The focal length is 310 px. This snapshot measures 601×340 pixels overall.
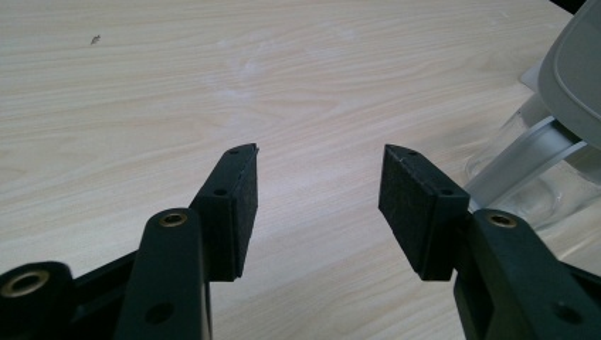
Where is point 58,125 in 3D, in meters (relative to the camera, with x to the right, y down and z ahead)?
(-0.180, -0.033, 0.227)

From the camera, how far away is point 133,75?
26.9 centimetres

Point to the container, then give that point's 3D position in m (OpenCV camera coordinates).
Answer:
(532, 191), at (0.161, 0.015, 0.212)

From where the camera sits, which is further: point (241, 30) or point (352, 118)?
point (241, 30)

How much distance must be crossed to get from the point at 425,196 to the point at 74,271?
0.191 m

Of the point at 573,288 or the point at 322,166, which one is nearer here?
the point at 573,288

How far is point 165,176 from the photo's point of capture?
0.216 m

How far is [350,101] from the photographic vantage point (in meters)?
0.293

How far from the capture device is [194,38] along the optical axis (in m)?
0.313

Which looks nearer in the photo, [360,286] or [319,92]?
[360,286]

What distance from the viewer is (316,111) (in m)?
0.277

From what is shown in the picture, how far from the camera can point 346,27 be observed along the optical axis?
0.371 meters

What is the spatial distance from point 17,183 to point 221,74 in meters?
0.172

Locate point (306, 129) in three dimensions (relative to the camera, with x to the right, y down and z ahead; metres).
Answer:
(0.005, -0.035, 0.262)

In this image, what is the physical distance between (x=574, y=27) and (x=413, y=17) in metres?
0.304

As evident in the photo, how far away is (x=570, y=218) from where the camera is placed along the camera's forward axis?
25.0 cm

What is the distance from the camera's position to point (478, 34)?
414mm

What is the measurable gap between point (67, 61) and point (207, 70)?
0.388ft
